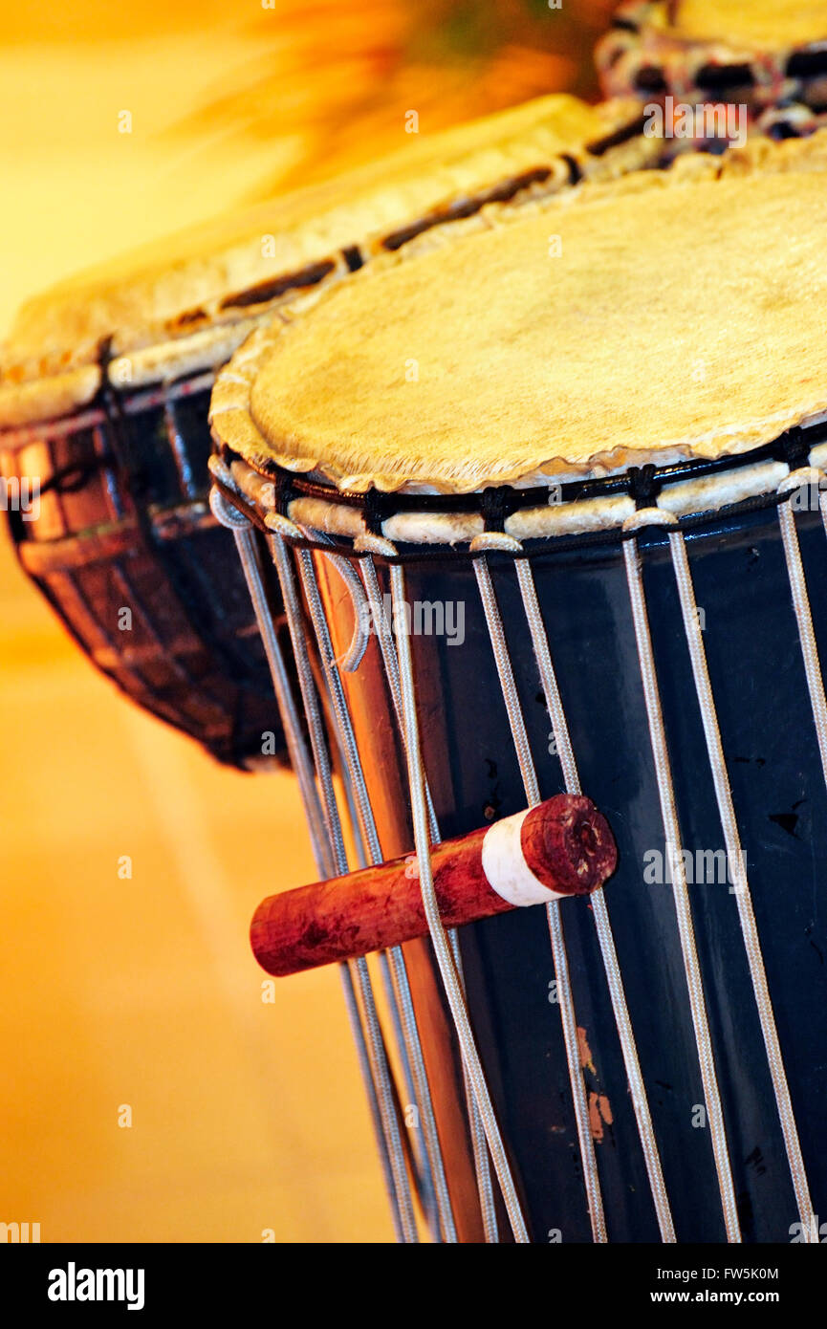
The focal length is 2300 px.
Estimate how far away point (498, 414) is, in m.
1.002
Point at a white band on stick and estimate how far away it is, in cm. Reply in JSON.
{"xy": [512, 865], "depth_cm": 96.2}
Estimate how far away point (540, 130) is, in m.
1.413
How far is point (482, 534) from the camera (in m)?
0.953
